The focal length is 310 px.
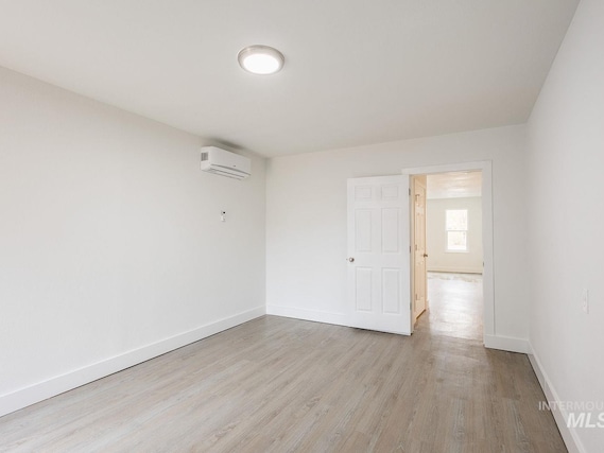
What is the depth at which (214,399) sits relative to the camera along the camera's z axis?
98.4 inches

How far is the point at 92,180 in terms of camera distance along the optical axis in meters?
2.85

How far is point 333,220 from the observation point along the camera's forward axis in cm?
462

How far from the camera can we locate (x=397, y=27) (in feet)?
6.03

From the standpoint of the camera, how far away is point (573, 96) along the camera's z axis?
1.77m

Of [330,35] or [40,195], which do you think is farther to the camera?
[40,195]

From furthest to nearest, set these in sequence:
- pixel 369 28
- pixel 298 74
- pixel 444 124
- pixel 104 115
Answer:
pixel 444 124
pixel 104 115
pixel 298 74
pixel 369 28

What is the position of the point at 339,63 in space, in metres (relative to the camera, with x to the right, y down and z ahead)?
(0.27, -1.19, 2.23)

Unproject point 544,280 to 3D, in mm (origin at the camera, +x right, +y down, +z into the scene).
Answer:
(2056, 460, 2596)

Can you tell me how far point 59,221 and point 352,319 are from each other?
11.6 feet

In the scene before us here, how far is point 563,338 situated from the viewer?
2030 millimetres

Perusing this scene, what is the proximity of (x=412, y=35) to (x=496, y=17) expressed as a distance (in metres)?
0.45

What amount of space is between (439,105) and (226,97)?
2.03m

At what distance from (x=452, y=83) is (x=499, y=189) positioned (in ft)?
5.48

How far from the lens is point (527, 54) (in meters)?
2.12

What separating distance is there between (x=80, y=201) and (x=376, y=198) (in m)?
3.35

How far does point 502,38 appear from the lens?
195 cm

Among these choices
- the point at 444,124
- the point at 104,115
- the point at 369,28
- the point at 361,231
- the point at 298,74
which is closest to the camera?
the point at 369,28

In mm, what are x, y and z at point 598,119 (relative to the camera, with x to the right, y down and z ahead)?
(1367, -495, 1410)

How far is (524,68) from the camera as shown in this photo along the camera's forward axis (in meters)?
2.30

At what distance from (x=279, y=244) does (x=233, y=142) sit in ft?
5.79

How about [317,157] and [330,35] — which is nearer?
[330,35]
